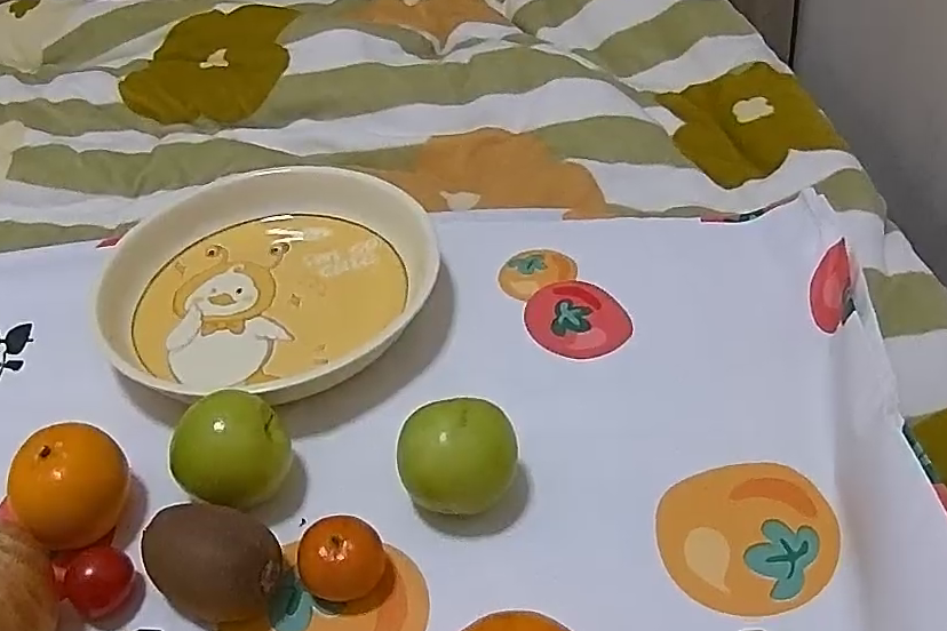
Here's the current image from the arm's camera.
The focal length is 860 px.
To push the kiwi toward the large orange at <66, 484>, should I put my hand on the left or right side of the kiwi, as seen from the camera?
right
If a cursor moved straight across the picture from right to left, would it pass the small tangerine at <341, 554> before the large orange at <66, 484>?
yes
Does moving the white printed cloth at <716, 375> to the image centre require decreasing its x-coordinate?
yes
